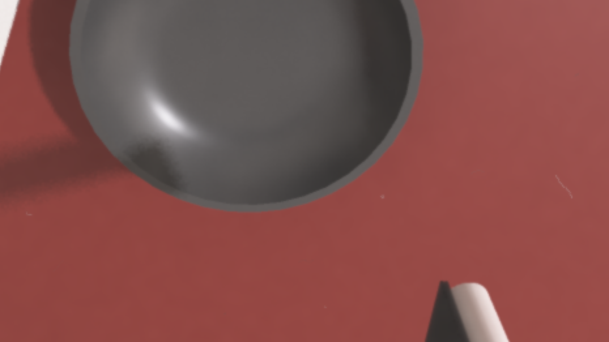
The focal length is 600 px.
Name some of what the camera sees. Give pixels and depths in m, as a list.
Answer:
- bowl (246, 56): 0.176 m

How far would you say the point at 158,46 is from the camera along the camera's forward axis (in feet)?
0.56

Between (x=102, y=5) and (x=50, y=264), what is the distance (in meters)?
0.12

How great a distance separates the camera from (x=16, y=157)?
19.6cm

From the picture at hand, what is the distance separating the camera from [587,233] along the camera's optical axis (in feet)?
0.75

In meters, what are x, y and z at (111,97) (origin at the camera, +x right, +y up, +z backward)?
(-0.056, 0.021, -0.169)

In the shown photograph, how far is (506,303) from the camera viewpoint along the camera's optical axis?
24.7 cm

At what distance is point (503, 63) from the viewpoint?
18.7cm

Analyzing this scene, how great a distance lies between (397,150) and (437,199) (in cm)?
2.6

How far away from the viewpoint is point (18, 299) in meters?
0.23

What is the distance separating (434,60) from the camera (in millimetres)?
185

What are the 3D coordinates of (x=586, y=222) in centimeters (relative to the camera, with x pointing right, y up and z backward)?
(10.1, -1.8, -22.5)

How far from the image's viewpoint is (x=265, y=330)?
0.25 meters

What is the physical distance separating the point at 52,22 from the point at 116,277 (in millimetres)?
103
